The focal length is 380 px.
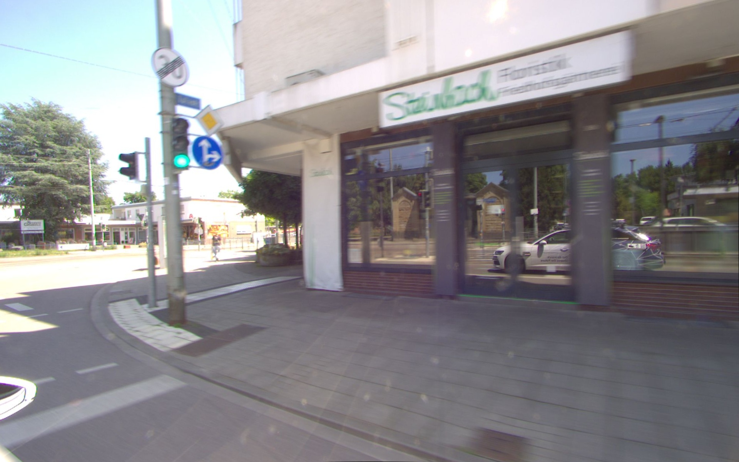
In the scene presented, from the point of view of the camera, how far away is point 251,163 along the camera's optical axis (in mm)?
11261

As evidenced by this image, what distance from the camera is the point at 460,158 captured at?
6.72 metres

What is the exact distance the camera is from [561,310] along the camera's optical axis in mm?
5839

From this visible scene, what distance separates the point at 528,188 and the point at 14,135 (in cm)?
5989

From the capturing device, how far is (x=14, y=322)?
702 centimetres

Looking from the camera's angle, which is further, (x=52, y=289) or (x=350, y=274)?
(x=52, y=289)

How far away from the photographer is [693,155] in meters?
9.48

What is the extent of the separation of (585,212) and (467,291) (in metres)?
2.25

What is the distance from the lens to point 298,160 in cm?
979

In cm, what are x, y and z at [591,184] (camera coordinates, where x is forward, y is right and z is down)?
(555, 326, -75)

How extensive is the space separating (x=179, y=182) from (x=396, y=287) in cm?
430

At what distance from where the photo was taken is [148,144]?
802 cm

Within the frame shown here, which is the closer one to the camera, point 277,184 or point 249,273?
point 249,273

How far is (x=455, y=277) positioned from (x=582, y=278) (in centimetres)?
197

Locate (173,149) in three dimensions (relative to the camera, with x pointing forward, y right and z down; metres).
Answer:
(6.17, -3.21, -1.39)

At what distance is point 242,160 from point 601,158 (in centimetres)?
884

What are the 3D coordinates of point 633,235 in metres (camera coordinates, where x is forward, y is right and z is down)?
(5.83, 4.07, -0.05)

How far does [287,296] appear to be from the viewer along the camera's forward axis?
8215 millimetres

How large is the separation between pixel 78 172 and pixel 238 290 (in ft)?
168

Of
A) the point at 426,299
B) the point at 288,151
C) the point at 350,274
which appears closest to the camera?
the point at 426,299

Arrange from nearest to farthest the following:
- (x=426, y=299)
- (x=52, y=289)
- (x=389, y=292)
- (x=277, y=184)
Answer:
1. (x=426, y=299)
2. (x=389, y=292)
3. (x=52, y=289)
4. (x=277, y=184)

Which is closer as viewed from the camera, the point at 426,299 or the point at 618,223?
the point at 618,223

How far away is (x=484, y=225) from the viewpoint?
1381 centimetres
